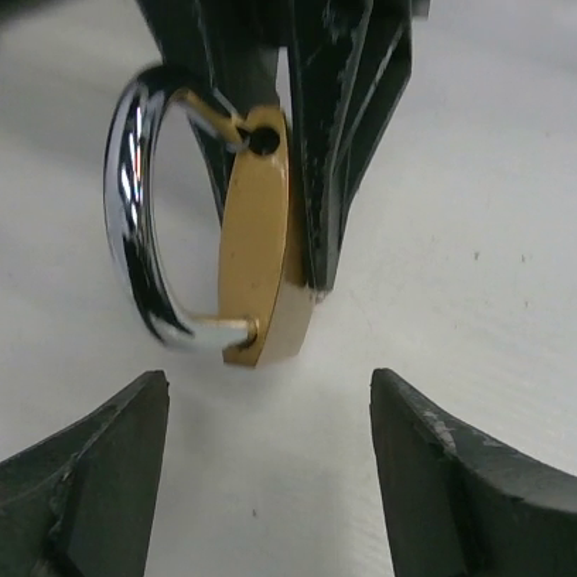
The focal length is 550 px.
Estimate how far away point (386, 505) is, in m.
0.127
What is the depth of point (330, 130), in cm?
13.4
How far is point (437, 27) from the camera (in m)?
0.324
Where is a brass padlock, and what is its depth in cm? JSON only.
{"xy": [258, 328], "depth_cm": 14.1}
